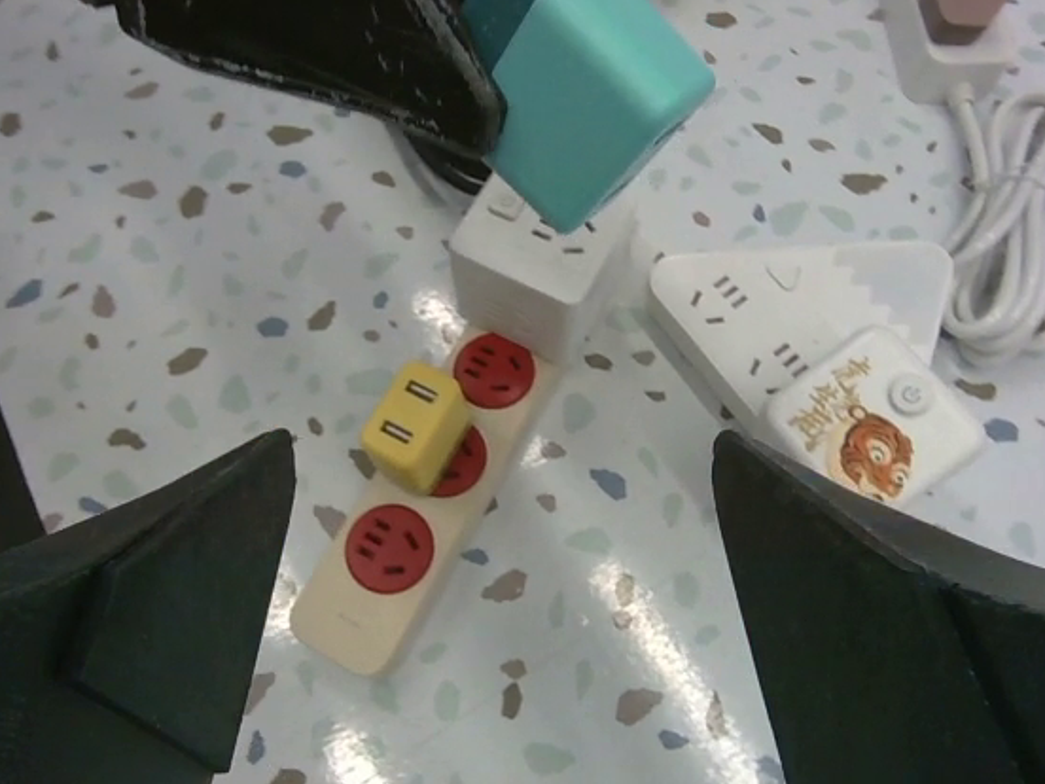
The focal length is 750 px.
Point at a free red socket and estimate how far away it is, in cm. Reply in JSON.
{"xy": [390, 542], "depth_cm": 30.6}
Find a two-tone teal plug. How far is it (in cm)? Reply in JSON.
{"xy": [597, 78], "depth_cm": 13.1}
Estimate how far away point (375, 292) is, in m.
0.389
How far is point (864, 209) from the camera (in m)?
0.403
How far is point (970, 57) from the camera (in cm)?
40.4
